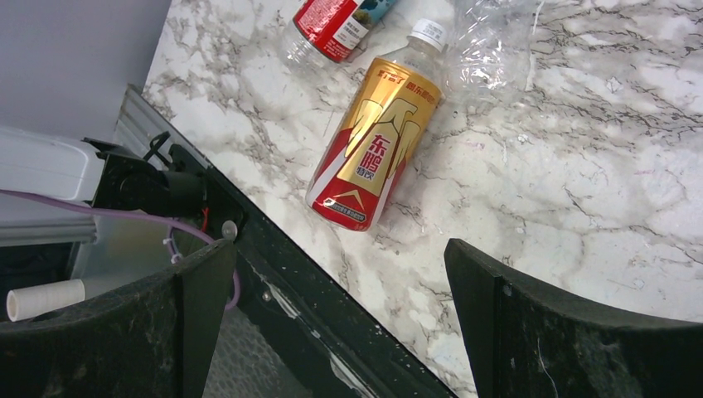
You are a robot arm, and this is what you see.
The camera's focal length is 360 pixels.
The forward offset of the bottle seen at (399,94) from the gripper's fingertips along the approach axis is 6 inches.
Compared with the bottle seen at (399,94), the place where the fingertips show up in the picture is lower.
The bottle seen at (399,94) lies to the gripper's right.
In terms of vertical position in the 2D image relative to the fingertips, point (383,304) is further down.
